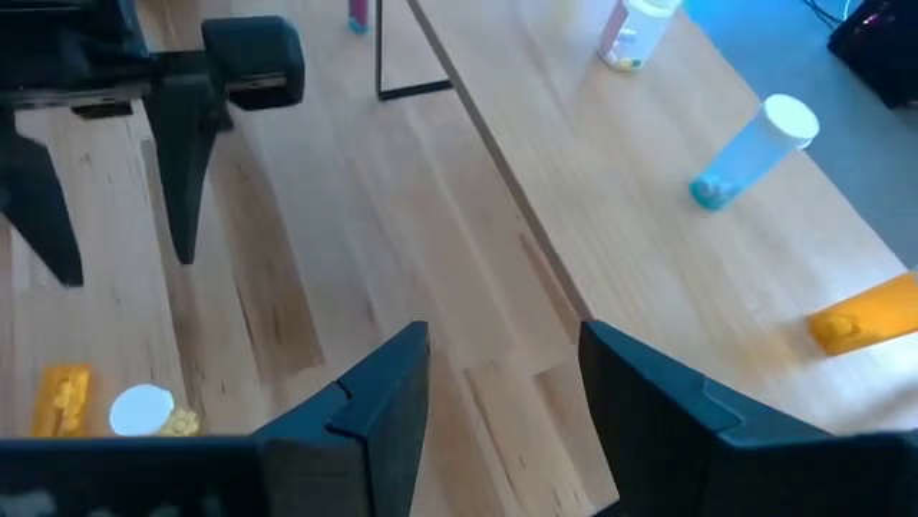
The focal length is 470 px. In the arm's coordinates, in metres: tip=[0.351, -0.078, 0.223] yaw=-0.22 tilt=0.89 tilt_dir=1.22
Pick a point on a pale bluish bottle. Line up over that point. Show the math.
Pale bluish bottle: at (779, 131)
Going straight down, the gripper lands at: (430, 459)
Gap right in the picture: about 0.133 m
Gap up in the picture: about 0.114 m
Picture right, in the arm's axes = (cos(yaw), sin(yaw)) = (cos(-0.22), sin(-0.22)) = (0.976, -0.218)
Picture up, in the arm's axes = (-sin(yaw), cos(yaw)) = (0.218, 0.976)
Move = gap right * picture right + gap up * picture up = 0.133 * (0.976, -0.218) + 0.114 * (0.218, 0.976) = (0.155, 0.082) m
Goal = tip + move = (0.351, -0.078) + (0.155, 0.082) = (0.506, 0.004) m
Distance to move = sqrt(0.155^2 + 0.082^2) = 0.175 m
Lined up already (within 0.02 m)? 0.175 >= 0.02, so no
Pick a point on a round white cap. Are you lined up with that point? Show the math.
Round white cap: at (145, 404)
Going straight down, the gripper lands at: (430, 459)
Gap right in the picture: about -0.154 m
Gap up in the picture: about 0.015 m
Picture right, in the arm's axes = (cos(yaw), sin(yaw)) = (cos(-0.22), sin(-0.22)) = (0.976, -0.218)
Picture up, in the arm's axes = (-sin(yaw), cos(yaw)) = (0.218, 0.976)
Move = gap right * picture right + gap up * picture up = -0.154 * (0.976, -0.218) + 0.015 * (0.218, 0.976) = (-0.147, 0.048) m
Goal = tip + move = (0.351, -0.078) + (-0.147, 0.048) = (0.204, -0.030) m
Distance to move = sqrt((-0.147)^2 + 0.048^2) = 0.155 m
Lined up (within 0.02 m)? 0.155 >= 0.02, so no
